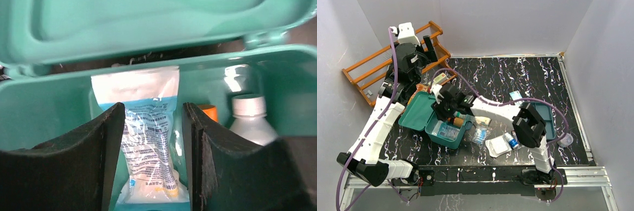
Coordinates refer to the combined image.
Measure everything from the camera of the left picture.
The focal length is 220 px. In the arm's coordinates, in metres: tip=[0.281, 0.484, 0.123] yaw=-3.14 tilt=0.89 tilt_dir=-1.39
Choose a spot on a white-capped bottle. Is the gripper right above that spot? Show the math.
White-capped bottle: pixel (249, 112)
Going straight down, the gripper lands at: (168, 98)
Offset right in the image ≈ 0.077 m
Offset up in the image ≈ -0.011 m
Image right, in the arm's axes = (cos(yaw), sin(yaw)) = (cos(-3.14), sin(-3.14)) = (-1.000, -0.002)
Image up, in the arm's axes = (-sin(yaw), cos(yaw)) = (0.002, -1.000)
Move = offset right × image right + offset up × image up = 0.077 × (-1.000, -0.002) + (-0.011) × (0.002, -1.000) = (-0.077, 0.011) m
New position = tip + move = (0.281, 0.484) + (-0.077, 0.011) = (0.204, 0.495) m
Length of the move = √((-0.077)² + 0.011²) = 0.078 m
Lined up (within 0.02 m)? 0.078 ≥ 0.02, so no
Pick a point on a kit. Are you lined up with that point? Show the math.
Kit: pixel (44, 96)
Going straight down, the gripper lands at: (168, 98)
Offset right in the image ≈ -0.099 m
Offset up in the image ≈ 0.003 m
Image right, in the arm's axes = (cos(yaw), sin(yaw)) = (cos(-3.14), sin(-3.14)) = (-1.000, -0.002)
Image up, in the arm's axes = (-sin(yaw), cos(yaw)) = (0.002, -1.000)
Move = offset right × image right + offset up × image up = -0.099 × (-1.000, -0.002) + 0.003 × (0.002, -1.000) = (0.099, -0.003) m
New position = tip + move = (0.281, 0.484) + (0.099, -0.003) = (0.380, 0.481) m
Length of the move = √(0.099² + (-0.003)²) = 0.099 m
Lined up (within 0.02 m)? 0.099 ≥ 0.02, so no
